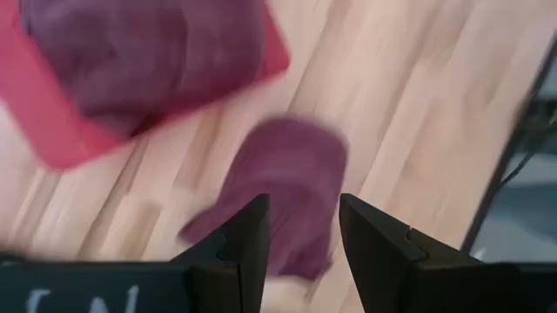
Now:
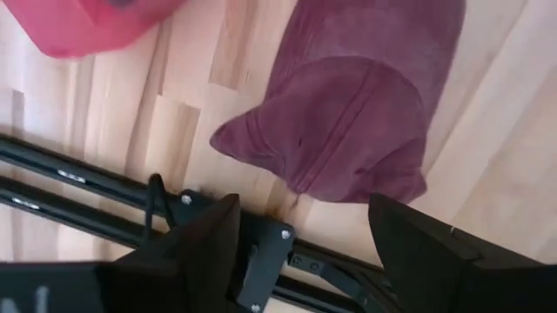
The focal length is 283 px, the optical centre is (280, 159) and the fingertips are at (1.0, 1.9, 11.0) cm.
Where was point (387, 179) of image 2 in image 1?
[307, 259]
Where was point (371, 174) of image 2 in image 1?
[298, 255]
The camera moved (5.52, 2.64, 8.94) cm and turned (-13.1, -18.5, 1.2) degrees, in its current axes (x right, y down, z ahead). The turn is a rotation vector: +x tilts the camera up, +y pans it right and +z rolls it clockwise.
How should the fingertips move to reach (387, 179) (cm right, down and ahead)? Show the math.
In image 1: (307, 259)
Lens distortion: small, but the shift is too small to rely on once the turn is undone
Estimated depth ≈ 25.5 cm
Right of the camera = (x - centre x) × depth / focal length = (387 - 280) × 25.5 / 283 = 9.6 cm
Down from the camera = (y - centre y) × depth / focal length = (179 - 159) × 25.5 / 283 = 1.8 cm
From the fingertips = (right, down, depth) - fingertips = (9.6, 1.8, 25.5) - (1.0, 1.9, 11.0) = (8.6, -0.1, 14.5) cm
Would closing now pinch that exact spot? no
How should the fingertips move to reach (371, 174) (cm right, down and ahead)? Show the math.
In image 1: (298, 255)
Lens distortion: small
Corrected for the turn = (298, 255) rotated by (13.1, 18.5, -1.2) degrees = (393, 190)
Shift in x = 393 - 371 = 22 px
Pixels from centre = 393 - 280 = 113 px
Depth = (focal length × move right - pixels from centre × move ahead) / shift = (283 × 5.52 - 113 × 8.94) / 22 = (1562.16 - 1010.22) / 22 = 551.94 / 22 = 25.1 cm
Right of the camera = (x - centre x) × depth / focal length = (371 - 280) × 25.1 / 283 = 8.1 cm
Down from the camera = (y - centre y) × depth / focal length = (174 - 159) × 25.1 / 283 = 1.3 cm
From the fingertips = (right, down, depth) - fingertips = (8.1, 1.3, 25.1) - (1.0, 1.9, 11.0) = (7.1, -0.6, 14.1) cm
Would closing now pinch that exact spot? no
